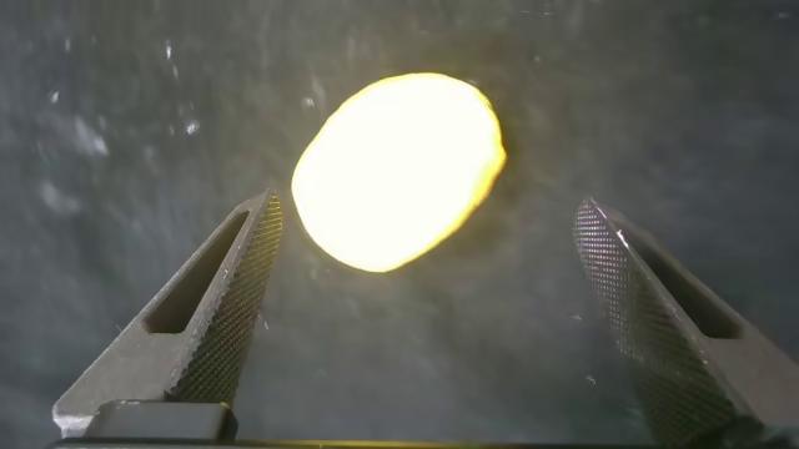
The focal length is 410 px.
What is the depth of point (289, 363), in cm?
22.7
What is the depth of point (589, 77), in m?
0.15
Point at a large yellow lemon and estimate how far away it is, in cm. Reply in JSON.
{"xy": [401, 162], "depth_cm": 13.3}
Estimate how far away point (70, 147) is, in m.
0.22
